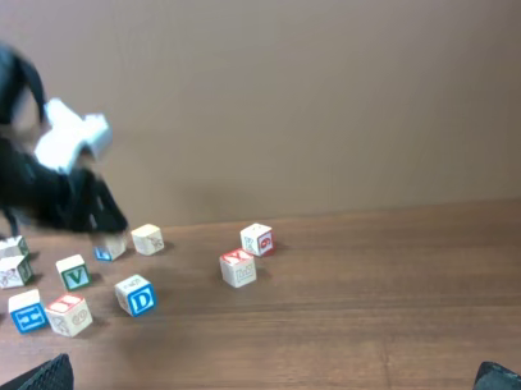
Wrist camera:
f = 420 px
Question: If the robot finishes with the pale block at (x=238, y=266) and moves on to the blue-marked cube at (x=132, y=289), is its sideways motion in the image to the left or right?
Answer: Left.

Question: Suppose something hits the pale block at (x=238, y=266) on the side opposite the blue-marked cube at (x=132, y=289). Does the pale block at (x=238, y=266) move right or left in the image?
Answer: Left.

